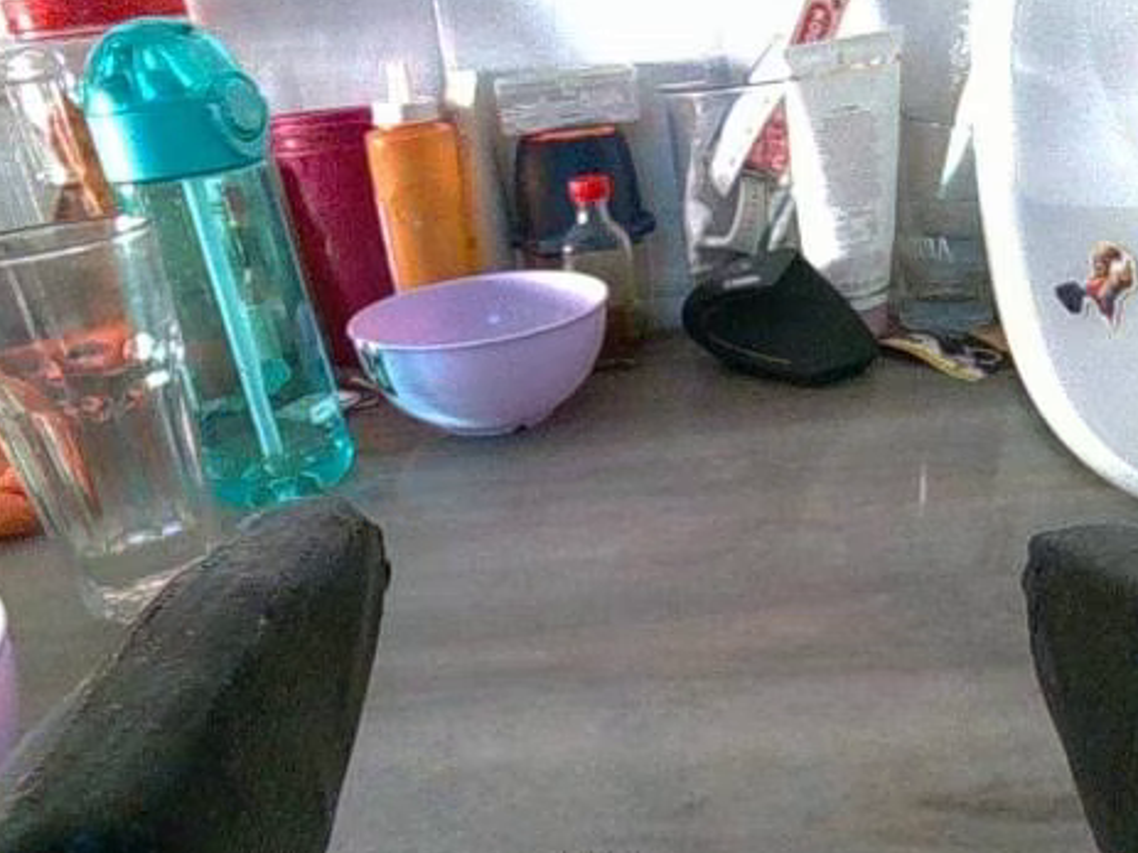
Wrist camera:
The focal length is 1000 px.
the purple bowl seen at (480, 357) - width = 117 mm
depth to the purple bowl seen at (480, 357) = 475 mm
